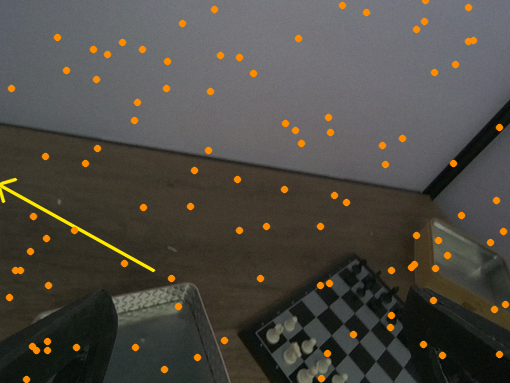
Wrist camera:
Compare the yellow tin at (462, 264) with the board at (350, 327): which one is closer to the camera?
The board.

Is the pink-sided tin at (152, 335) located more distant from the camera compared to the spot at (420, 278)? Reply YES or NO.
NO.

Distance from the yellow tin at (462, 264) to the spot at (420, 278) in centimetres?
18.9 cm.

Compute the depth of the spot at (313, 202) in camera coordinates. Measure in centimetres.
68.6 cm.

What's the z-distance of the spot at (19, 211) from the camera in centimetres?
43.1 cm.

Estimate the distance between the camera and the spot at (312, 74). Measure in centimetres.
61.3 cm.

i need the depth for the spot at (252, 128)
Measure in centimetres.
67.5 cm.

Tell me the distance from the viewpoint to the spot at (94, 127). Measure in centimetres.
60.0 cm.

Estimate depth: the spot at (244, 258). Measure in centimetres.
50.9 cm.

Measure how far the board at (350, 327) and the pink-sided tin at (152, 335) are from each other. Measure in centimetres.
28.1 cm.

